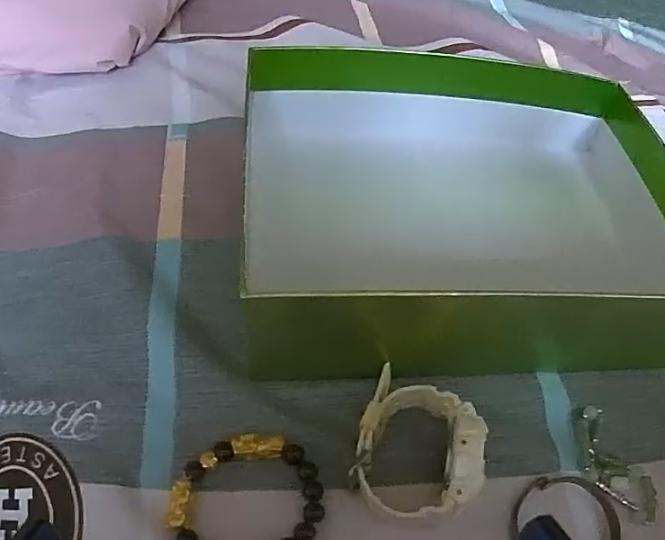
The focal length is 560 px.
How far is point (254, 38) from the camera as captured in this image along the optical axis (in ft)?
1.640

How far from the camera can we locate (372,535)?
22.5 cm

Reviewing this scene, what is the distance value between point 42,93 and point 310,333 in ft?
1.197

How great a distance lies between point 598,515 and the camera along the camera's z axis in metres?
0.236

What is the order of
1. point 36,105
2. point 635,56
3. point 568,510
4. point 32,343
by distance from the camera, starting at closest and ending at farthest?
1. point 568,510
2. point 32,343
3. point 36,105
4. point 635,56

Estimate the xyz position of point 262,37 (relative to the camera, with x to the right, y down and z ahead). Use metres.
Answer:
(-0.063, -0.228, 0.502)

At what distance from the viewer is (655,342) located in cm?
27.0

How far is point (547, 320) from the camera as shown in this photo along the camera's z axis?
0.244 metres

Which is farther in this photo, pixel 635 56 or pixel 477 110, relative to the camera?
pixel 635 56

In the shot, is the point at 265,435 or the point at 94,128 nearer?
the point at 265,435

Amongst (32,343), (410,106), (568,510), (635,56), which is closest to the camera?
(568,510)

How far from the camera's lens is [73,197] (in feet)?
1.133

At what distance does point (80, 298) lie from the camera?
0.293 meters

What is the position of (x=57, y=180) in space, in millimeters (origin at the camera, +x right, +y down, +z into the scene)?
(-192, -70, 356)

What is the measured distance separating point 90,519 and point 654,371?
1.064ft

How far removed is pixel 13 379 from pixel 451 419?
0.741 feet

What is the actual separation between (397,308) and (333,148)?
0.188m

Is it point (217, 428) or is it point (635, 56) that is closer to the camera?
point (217, 428)

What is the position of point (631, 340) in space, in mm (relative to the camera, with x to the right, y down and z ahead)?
(161, 31, 265)

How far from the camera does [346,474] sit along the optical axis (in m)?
0.242

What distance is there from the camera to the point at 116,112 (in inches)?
16.15

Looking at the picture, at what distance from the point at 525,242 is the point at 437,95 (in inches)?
4.75

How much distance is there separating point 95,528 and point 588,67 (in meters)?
0.615
